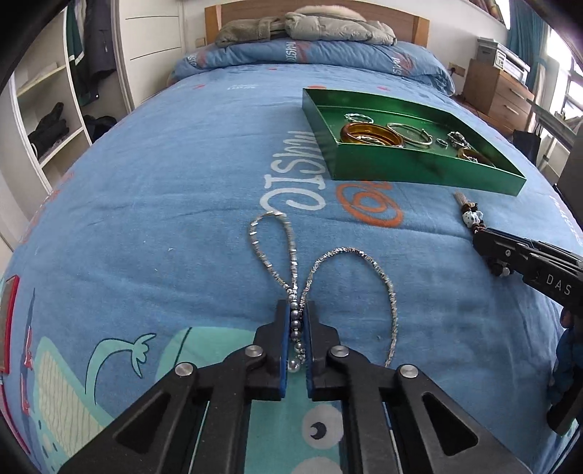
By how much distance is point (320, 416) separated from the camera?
8.7cm

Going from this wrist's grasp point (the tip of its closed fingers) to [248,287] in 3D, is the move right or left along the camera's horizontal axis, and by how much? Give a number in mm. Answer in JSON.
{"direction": "left", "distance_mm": 27}

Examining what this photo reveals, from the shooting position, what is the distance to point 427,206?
168mm

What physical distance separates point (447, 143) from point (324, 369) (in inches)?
13.67

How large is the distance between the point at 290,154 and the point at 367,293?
0.500 feet

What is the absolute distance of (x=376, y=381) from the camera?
61mm

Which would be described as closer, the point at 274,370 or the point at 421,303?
the point at 274,370

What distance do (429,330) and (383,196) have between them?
110 millimetres

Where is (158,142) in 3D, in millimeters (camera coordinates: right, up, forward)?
(-206, 158, 262)

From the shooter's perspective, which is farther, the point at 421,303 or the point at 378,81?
the point at 378,81

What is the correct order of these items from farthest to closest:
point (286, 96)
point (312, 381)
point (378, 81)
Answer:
point (378, 81)
point (286, 96)
point (312, 381)

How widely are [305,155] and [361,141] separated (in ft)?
0.201

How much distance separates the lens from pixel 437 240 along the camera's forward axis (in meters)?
0.146

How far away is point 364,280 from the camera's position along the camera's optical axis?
130 millimetres

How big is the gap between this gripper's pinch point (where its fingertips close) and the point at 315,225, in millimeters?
57

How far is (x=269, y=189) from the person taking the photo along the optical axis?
0.572 feet

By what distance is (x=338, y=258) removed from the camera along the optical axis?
138 millimetres

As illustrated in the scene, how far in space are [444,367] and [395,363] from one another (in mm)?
34

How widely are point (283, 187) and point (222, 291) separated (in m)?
0.095

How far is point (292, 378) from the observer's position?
0.324 ft

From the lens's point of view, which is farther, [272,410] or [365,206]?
[365,206]

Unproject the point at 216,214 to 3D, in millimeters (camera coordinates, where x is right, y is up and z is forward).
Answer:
(-60, 25, 160)

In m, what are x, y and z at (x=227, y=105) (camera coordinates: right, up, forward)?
(-0.126, 0.264, 0.339)

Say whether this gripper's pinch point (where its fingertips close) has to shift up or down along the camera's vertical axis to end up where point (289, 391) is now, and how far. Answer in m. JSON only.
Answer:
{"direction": "down", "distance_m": 0.036}

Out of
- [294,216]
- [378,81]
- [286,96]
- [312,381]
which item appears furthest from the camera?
[378,81]

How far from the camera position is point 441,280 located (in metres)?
0.127

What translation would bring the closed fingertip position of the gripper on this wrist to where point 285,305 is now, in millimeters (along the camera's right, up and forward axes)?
(-5, 6, -19)
